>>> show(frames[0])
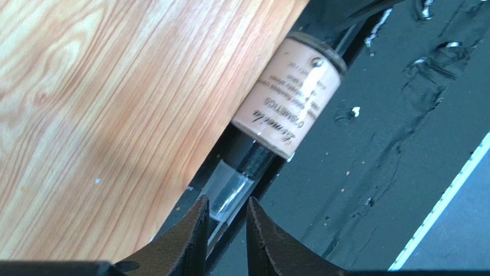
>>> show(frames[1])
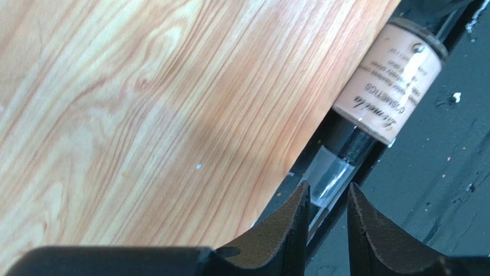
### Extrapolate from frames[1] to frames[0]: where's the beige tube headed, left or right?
Left

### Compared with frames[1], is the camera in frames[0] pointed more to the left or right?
Right

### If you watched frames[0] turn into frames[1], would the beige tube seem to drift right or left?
Right

